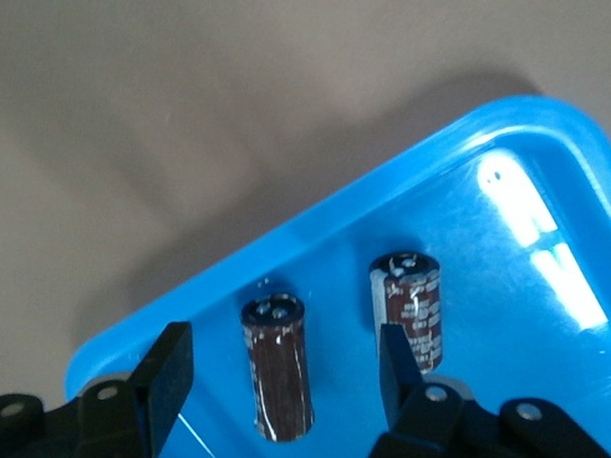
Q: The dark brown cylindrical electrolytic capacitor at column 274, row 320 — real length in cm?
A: Approx. 6.7 cm.
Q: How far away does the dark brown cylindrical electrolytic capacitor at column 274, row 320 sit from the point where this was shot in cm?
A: Approx. 20.8 cm.
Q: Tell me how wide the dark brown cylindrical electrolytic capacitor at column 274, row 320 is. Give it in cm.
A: Approx. 2.4 cm.
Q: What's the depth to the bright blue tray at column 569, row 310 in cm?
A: Approx. 22.1 cm.
